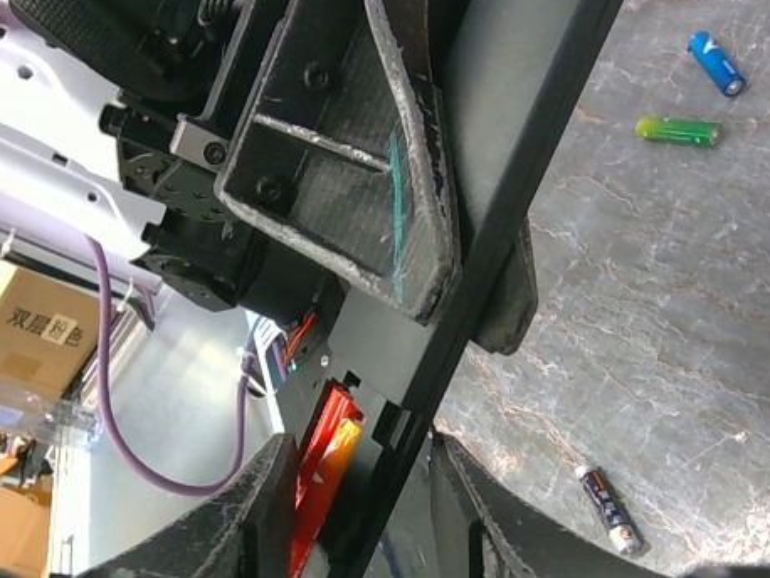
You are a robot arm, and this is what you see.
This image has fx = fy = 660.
> What's the distance between the gripper's fingertips and the blue battery at (705, 49) (meters)?
0.291 m
> How far does the TCP still need to travel forward to reach the level of the dark battery at (622, 533) (meters)?
0.037 m
> Before grasping the dark battery at (622, 533), should you move the gripper right?
Yes
> Give me the depth of the orange battery at (313, 508). (Unit: meters)
0.141 m
> Where does the orange battery at (313, 508) sit laterally compared with the fingertips (meters)?
Left: 0.010 m
